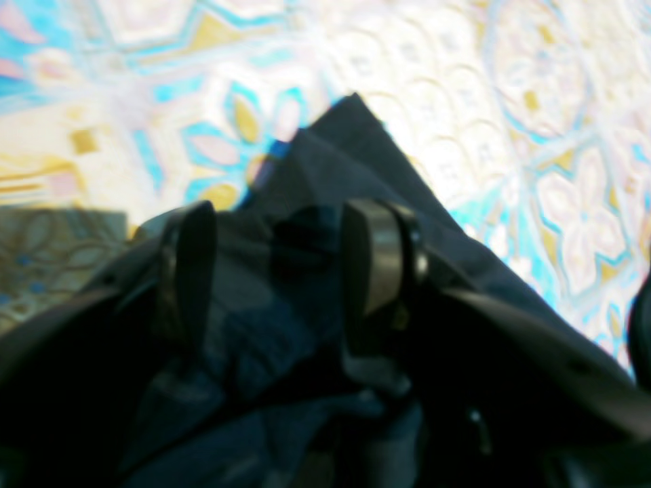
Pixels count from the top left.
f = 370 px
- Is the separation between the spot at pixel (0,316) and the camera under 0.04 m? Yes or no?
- no
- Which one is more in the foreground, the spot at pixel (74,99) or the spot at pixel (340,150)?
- the spot at pixel (74,99)
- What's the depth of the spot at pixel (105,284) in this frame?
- 0.074 m
